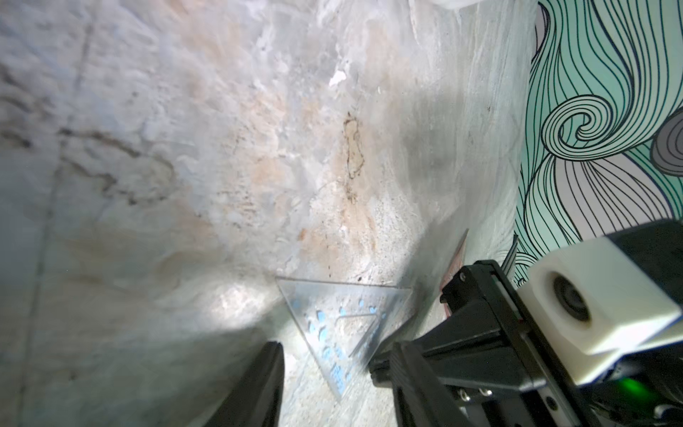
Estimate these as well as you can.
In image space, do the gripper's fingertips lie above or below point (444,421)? above
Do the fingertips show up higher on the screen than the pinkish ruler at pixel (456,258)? no
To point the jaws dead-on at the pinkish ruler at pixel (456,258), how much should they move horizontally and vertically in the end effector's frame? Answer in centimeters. 12.9 to the right; 6.5 down
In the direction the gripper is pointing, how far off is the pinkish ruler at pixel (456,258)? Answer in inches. 5.8
